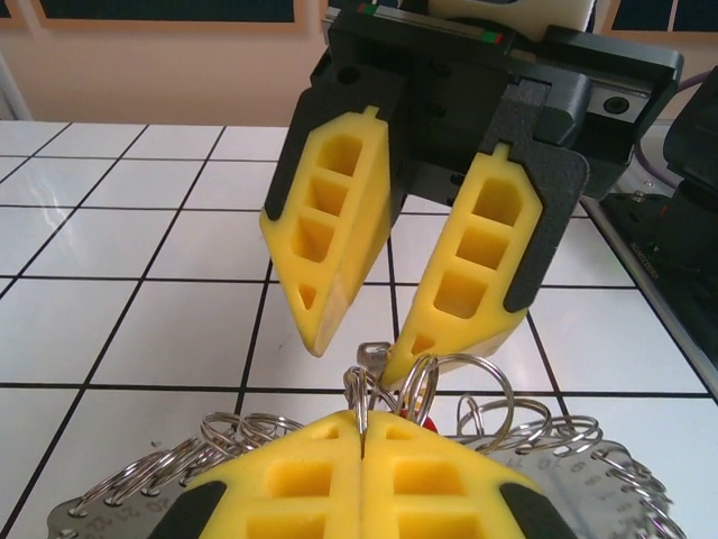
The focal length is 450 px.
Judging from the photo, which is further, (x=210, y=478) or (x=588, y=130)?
(x=588, y=130)

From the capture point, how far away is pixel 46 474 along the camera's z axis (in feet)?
0.778

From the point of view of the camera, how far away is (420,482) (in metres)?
0.074

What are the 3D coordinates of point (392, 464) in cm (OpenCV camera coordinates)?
(0.6, 3.1, 7.1)

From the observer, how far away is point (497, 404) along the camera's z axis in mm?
235

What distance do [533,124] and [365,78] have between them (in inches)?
1.82

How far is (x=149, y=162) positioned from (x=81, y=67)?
0.216m

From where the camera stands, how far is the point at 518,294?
0.338ft

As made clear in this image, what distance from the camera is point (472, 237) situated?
10.9cm

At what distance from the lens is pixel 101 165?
1.611 feet

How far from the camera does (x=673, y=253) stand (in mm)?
358

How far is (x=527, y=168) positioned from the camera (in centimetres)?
10.6

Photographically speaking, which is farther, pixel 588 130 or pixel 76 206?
pixel 76 206

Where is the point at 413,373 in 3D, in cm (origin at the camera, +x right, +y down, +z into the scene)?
(1.4, 2.4, 10.6)

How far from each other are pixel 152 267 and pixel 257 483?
1.111 ft

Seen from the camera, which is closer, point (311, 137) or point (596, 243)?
point (311, 137)

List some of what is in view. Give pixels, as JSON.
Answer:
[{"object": "flat metal plate", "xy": [90, 519]}]

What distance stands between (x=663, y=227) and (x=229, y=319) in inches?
14.06
